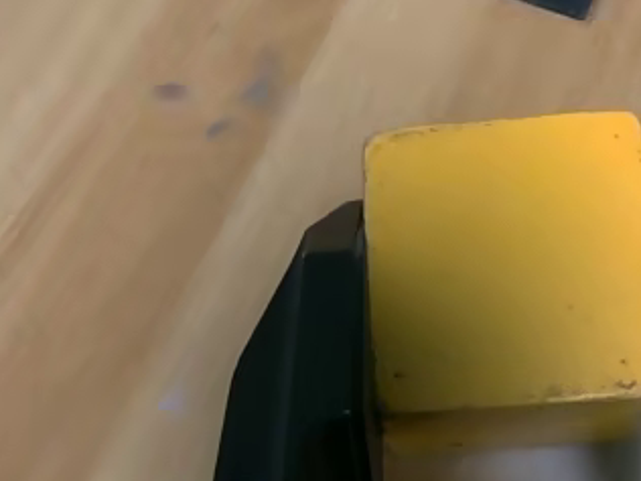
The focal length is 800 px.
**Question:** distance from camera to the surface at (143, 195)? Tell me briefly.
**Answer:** The surface at (143, 195) sits about 161 millimetres away.

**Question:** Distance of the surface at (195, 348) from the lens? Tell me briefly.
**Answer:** The surface at (195, 348) sits about 149 millimetres away.

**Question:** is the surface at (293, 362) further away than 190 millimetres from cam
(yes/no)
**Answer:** No.

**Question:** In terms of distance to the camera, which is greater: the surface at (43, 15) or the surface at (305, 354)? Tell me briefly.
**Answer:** The surface at (43, 15) lies farther out.

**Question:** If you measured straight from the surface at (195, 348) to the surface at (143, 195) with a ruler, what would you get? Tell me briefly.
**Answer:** Estimated: 33 millimetres.

